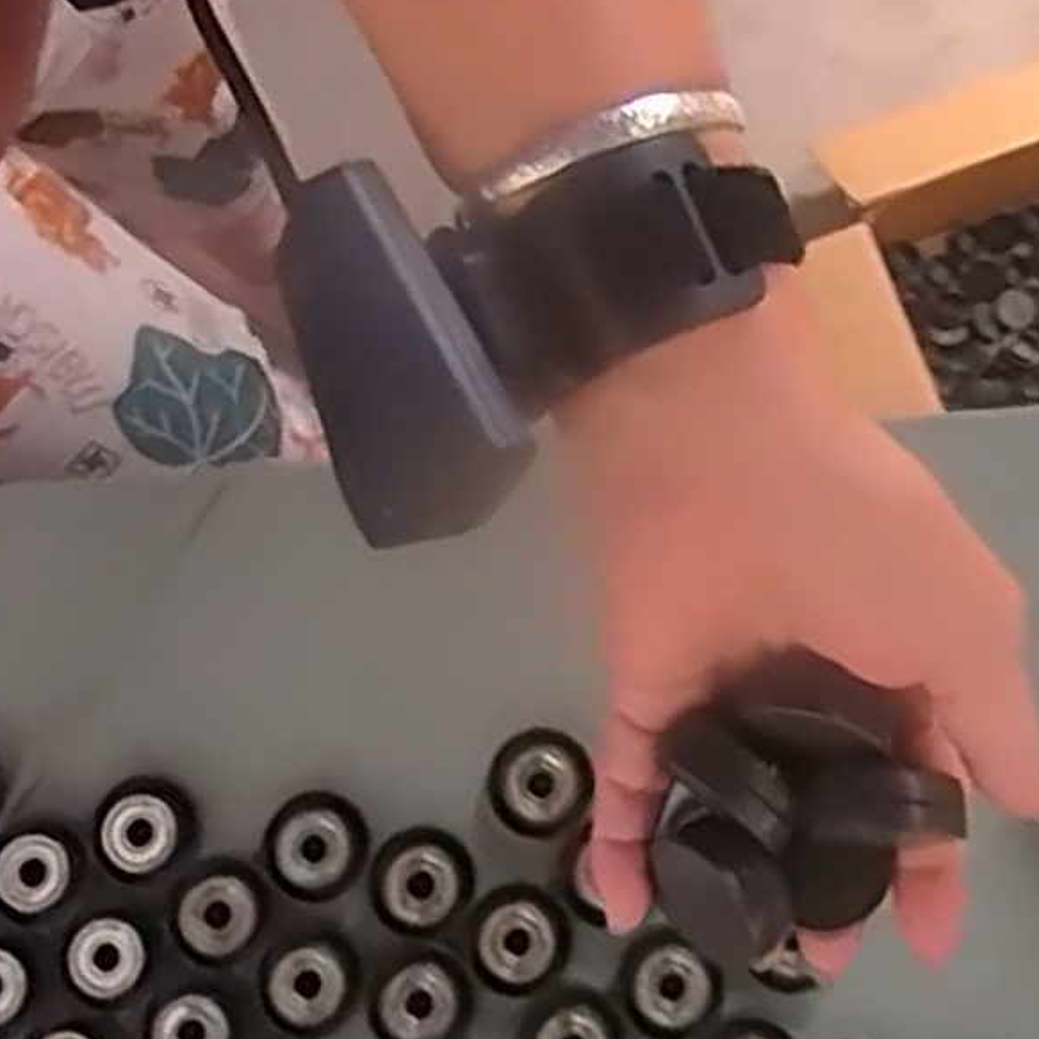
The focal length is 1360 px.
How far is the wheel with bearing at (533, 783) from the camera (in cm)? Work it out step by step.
Edges: (539, 727), (539, 840)
Physical span ≈ 3.4 cm
Apparent span = 840 - 727 = 113 px
Distance = focal length × physical span / apparent span = 1360 × 3.4 / 113 = 40.9 cm
